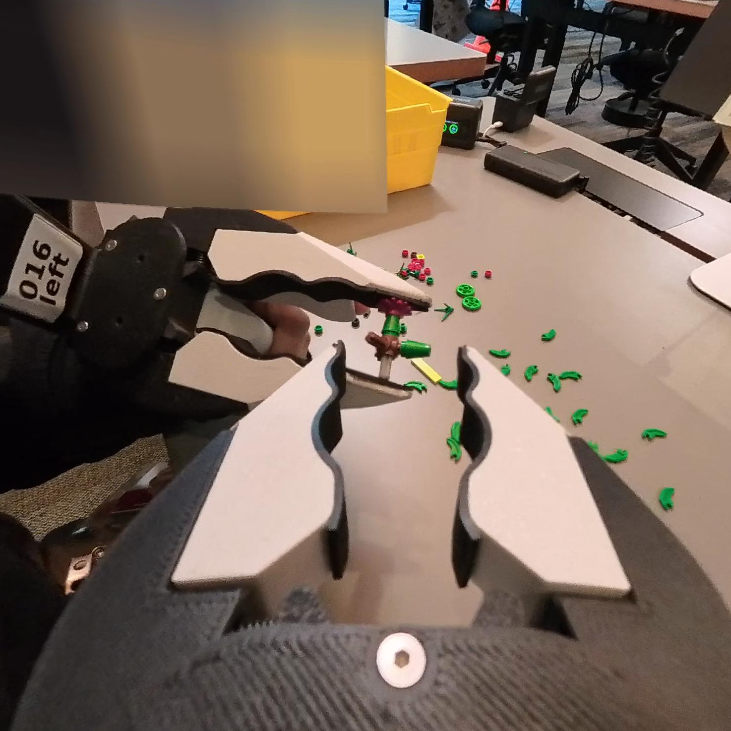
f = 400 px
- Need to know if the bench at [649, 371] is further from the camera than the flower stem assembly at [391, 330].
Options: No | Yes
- Yes
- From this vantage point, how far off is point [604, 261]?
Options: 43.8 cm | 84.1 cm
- 43.8 cm
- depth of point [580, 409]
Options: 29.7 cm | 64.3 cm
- 29.7 cm
